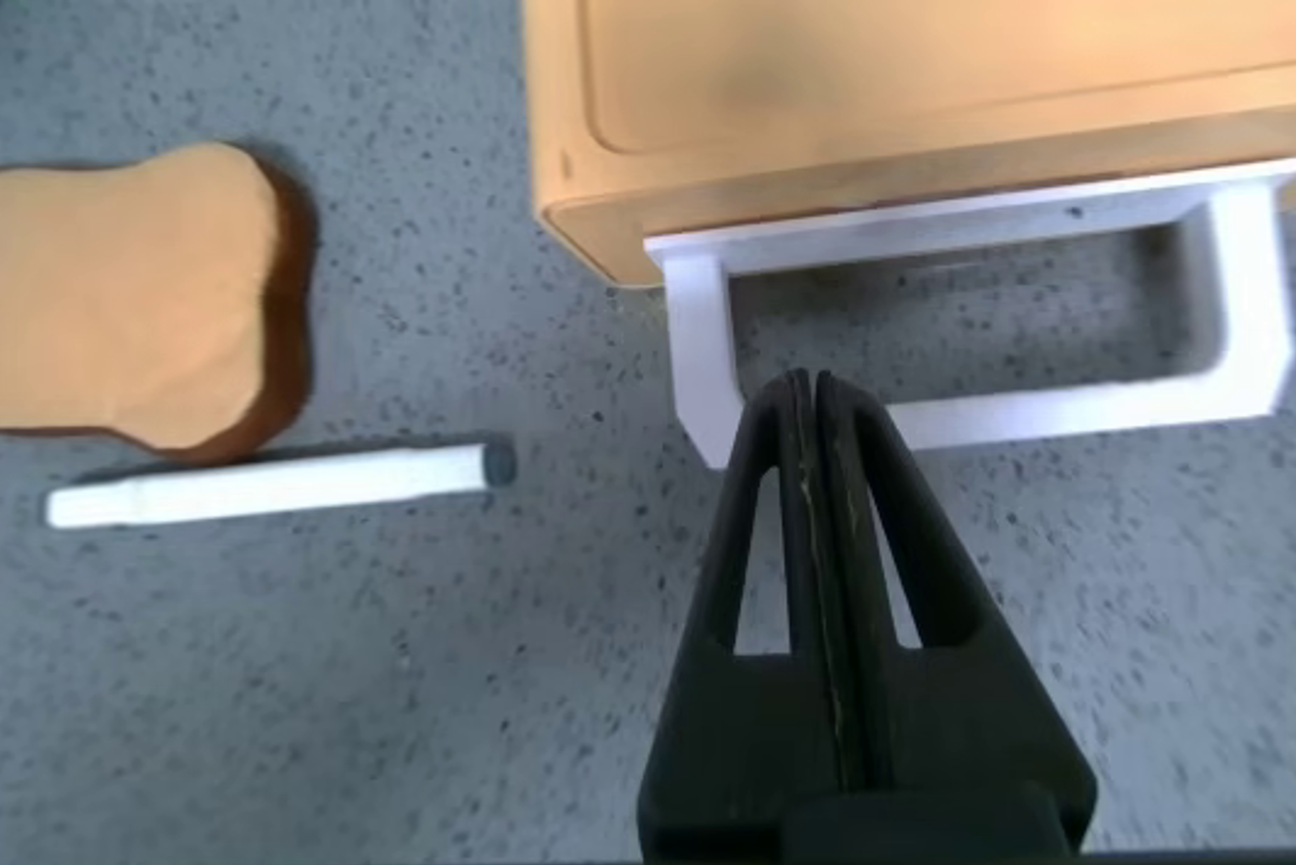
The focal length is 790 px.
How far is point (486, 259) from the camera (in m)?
0.249
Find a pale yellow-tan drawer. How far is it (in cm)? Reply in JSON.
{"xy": [956, 110], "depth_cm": 15.7}
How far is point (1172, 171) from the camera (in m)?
0.174
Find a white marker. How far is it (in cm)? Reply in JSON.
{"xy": [274, 483], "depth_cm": 23.5}
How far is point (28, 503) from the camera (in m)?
0.259
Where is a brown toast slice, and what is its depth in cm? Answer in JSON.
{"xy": [127, 330], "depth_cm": 23.4}
